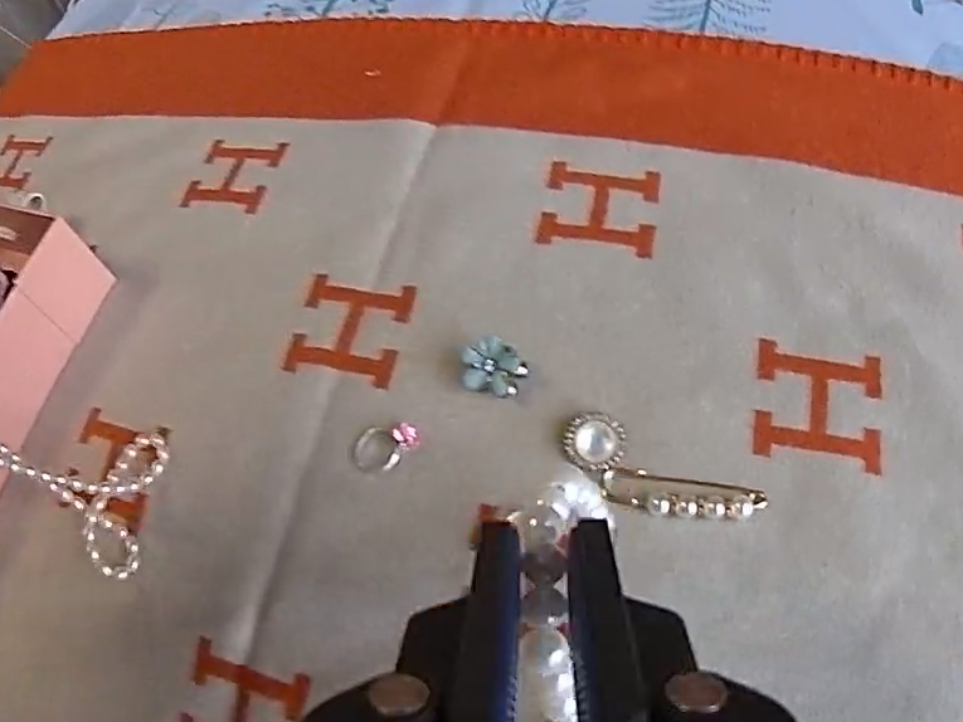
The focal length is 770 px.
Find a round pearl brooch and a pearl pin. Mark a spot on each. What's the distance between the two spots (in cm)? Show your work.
Round pearl brooch: pixel (596, 442), depth ≈ 25.4 cm
Pearl pin: pixel (696, 502), depth ≈ 23.9 cm
Offset across the image ≈ 3.6 cm
Depth offset = 25.4 − 23.9 = 1.5 cm
Distance = √(offset across the image² + depth offset²) = √(3.6² + 1.5²) = 3.9 cm
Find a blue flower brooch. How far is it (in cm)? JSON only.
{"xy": [495, 366], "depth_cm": 26.3}
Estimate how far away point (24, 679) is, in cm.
22.8
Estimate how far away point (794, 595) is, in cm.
22.3
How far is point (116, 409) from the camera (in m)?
0.282
